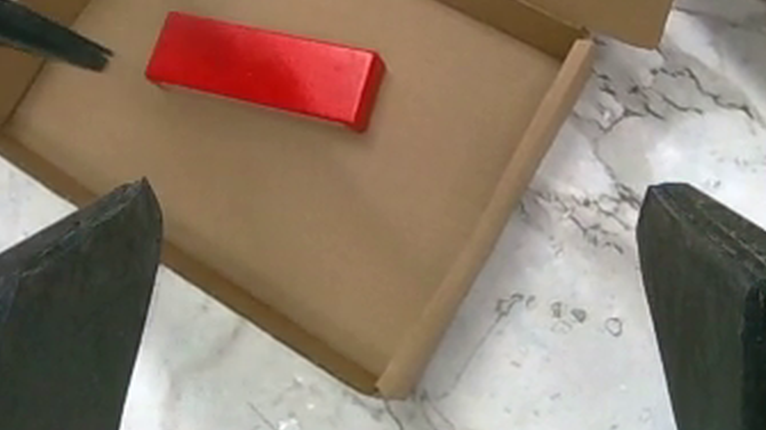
> As the wrist camera sees it, which direction, right or left, takes the gripper away from contact with the red block seen at column 280, row 72?
right
> From the camera's view, if a tape measure were pulled out from the gripper to reach the red block seen at column 280, row 72, which way would it extend, right or left?
left
